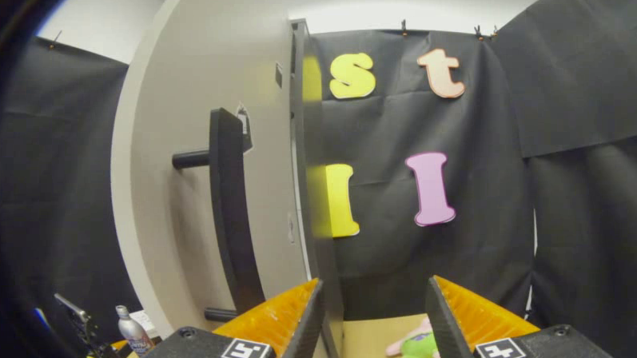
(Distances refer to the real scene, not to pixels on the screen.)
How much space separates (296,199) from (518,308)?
3.279 feet

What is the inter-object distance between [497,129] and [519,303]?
0.786 m

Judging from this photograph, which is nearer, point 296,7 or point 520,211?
point 520,211

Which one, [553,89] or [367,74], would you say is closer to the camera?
[553,89]

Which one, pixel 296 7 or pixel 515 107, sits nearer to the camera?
pixel 515 107

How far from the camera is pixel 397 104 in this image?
848 mm

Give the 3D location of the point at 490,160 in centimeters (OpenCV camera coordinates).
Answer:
(57.6, -7.6, 72.2)

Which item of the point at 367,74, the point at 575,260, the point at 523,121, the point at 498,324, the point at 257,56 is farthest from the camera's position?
the point at 367,74

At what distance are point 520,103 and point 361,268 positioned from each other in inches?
34.59

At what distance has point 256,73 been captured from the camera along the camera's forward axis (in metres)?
0.278

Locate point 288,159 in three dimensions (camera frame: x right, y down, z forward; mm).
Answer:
(-48, -35, 405)

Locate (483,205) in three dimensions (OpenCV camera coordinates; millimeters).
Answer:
(548, 104, 725)

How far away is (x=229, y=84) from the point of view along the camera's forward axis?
21.3cm

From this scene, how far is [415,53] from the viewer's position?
840mm

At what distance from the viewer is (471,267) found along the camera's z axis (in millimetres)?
727

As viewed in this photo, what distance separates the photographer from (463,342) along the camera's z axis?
6.2cm

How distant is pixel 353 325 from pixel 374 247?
320mm

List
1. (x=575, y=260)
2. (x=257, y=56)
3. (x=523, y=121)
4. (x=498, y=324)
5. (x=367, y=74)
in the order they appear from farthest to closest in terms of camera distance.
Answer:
(x=367, y=74) > (x=523, y=121) > (x=575, y=260) > (x=257, y=56) > (x=498, y=324)

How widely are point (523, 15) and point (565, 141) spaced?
534mm

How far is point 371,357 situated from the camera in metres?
0.511

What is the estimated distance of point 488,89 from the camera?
0.729 metres

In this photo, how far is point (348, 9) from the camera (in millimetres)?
918

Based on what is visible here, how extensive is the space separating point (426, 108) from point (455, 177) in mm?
295
